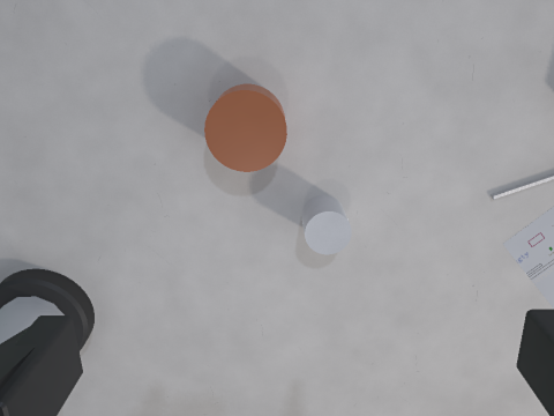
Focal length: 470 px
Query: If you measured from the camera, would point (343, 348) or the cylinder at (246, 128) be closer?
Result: The cylinder at (246, 128).
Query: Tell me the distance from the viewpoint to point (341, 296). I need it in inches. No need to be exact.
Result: Approximately 17 inches.
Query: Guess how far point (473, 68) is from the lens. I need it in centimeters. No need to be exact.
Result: Approximately 36 centimeters.
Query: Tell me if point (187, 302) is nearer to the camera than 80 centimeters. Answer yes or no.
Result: Yes.
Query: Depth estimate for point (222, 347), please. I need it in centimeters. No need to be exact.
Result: Approximately 45 centimeters.
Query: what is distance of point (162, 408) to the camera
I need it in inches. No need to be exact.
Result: Approximately 19 inches.
